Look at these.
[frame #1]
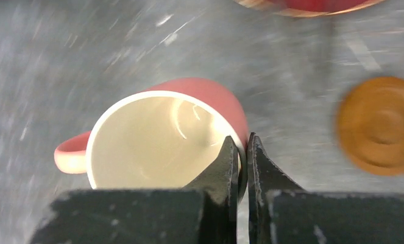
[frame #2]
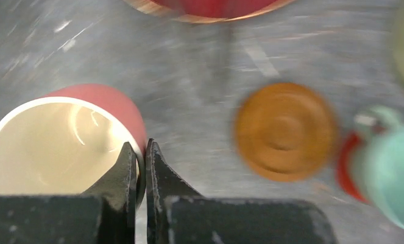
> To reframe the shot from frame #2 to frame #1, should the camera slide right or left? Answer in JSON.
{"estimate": "left"}
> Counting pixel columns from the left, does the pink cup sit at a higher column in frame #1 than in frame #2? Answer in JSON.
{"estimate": "yes"}
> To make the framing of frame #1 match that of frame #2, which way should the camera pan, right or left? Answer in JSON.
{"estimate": "right"}
